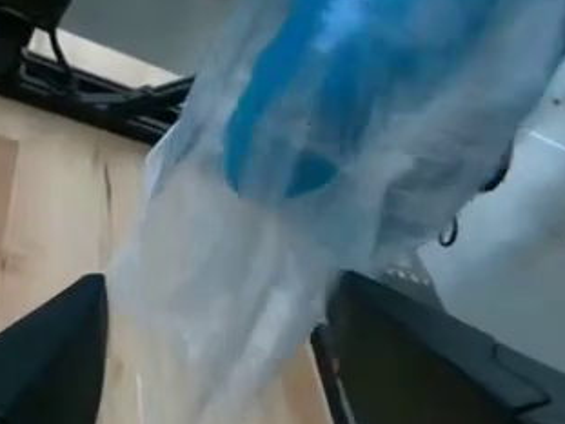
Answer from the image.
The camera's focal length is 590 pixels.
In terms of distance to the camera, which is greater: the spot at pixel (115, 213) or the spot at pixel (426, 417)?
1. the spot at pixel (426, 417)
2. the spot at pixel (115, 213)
2

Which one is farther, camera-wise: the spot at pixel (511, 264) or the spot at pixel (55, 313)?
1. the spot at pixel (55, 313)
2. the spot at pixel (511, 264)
2

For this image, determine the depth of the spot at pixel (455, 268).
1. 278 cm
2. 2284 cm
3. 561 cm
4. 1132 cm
1

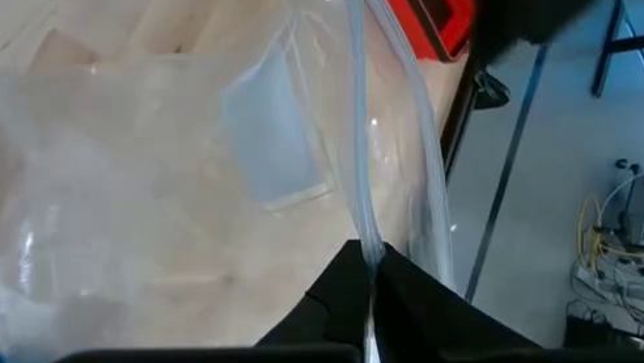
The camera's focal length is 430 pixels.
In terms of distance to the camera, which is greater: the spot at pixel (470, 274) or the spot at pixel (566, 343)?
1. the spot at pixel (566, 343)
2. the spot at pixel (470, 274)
1

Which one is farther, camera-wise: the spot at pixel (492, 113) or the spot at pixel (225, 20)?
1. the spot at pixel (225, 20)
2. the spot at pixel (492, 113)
2

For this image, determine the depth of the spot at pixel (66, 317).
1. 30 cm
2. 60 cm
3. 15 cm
1

